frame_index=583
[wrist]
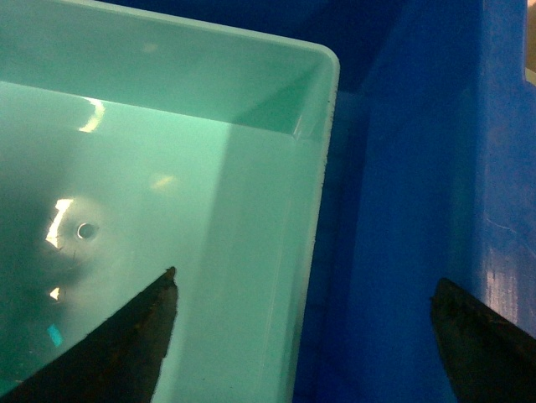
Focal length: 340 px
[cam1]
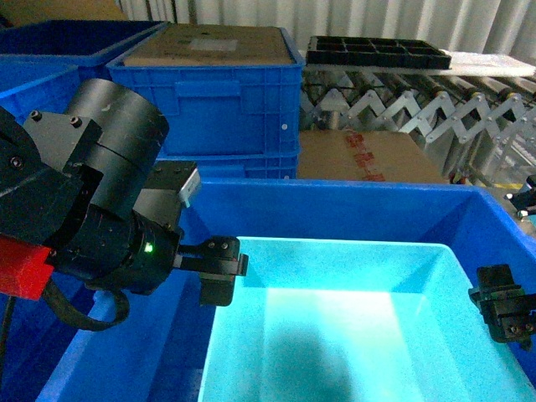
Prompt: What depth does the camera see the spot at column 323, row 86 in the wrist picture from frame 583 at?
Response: 16.6 centimetres

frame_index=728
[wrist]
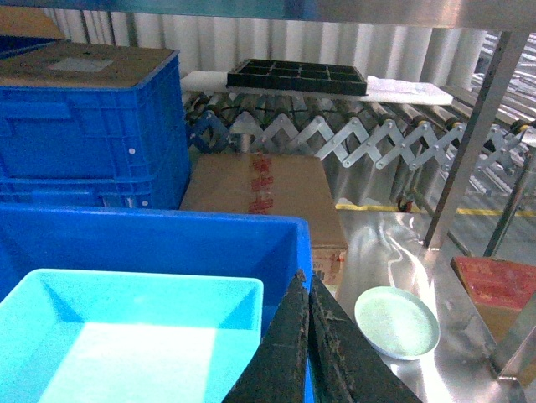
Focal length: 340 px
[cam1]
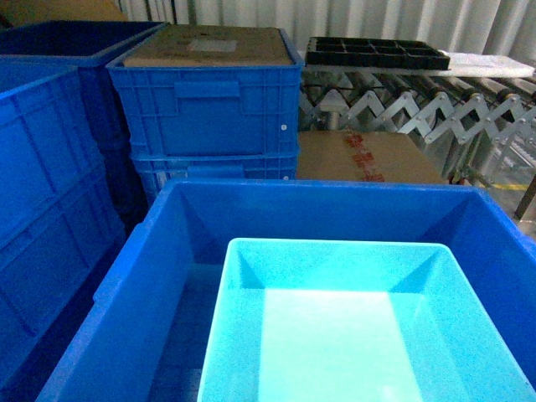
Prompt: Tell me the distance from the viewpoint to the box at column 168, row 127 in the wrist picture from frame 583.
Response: 24.7 centimetres

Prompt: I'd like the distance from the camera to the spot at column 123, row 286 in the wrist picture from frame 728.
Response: 47.7 centimetres

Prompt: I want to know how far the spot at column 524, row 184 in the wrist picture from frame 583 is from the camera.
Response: 10.4 centimetres

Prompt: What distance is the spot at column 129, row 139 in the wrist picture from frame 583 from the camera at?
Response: 24.3 centimetres

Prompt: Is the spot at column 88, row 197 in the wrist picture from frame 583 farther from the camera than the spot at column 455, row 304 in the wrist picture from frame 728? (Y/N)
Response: N

